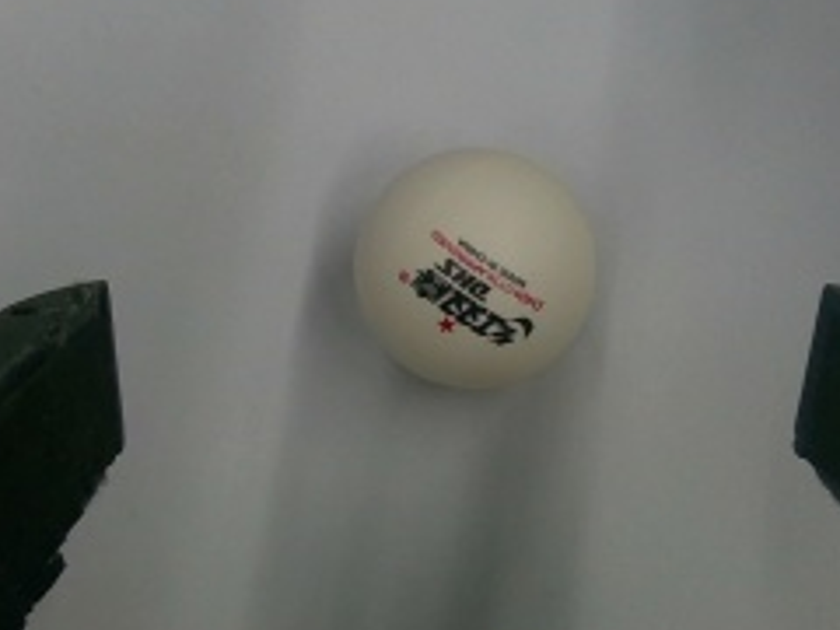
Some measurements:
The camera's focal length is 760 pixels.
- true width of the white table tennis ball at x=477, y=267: 3.7 cm
